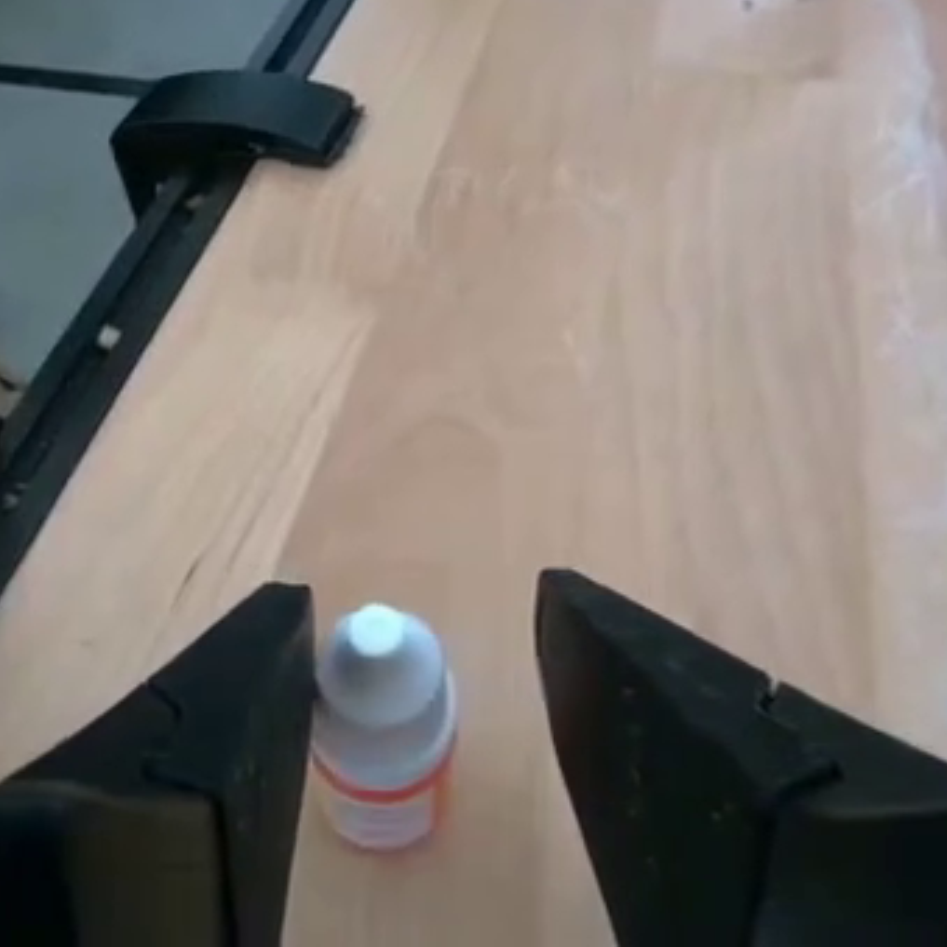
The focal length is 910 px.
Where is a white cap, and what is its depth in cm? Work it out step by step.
Location: (381, 666)
Endpoints: (327, 642), (437, 697)
Size in the image = sqrt((437 - 327)^2 + (697 - 642)^2) = 123 px
Physical size ≈ 1.3 cm
Depth = focal length * physical size / size in the image = 910 * 1.3 / 123 = 9.6 cm
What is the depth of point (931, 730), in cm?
12.9
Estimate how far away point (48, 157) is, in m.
1.741
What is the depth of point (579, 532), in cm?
15.4
